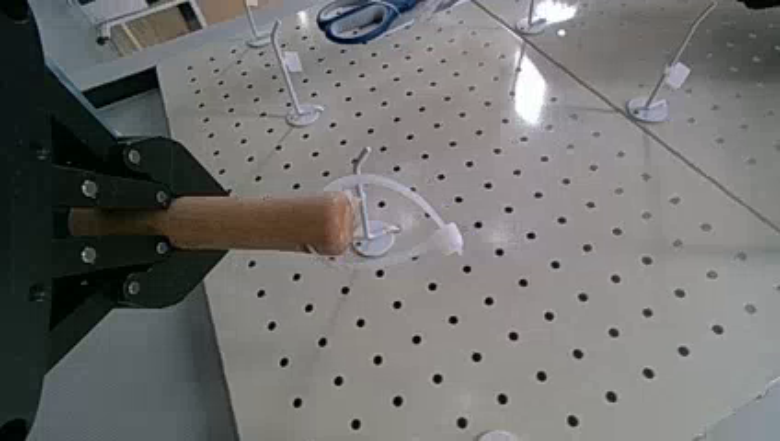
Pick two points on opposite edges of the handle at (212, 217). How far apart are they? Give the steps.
Actual span ≈ 1.5 cm
Edge pixels: (212, 197), (212, 248)
Apparent span = 248 − 197 = 51 px
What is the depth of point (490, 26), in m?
0.470
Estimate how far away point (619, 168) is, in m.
0.333
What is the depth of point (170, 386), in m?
0.296
